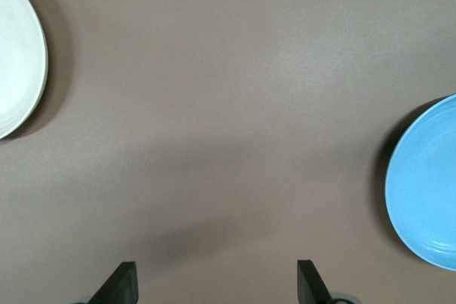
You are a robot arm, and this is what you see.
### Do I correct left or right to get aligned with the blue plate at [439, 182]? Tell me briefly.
right

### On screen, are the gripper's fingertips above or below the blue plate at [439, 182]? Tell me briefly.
In the image, the gripper's fingertips are below the blue plate at [439, 182].

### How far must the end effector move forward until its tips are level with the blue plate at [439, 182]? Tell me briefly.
15.7 cm along the approach axis.

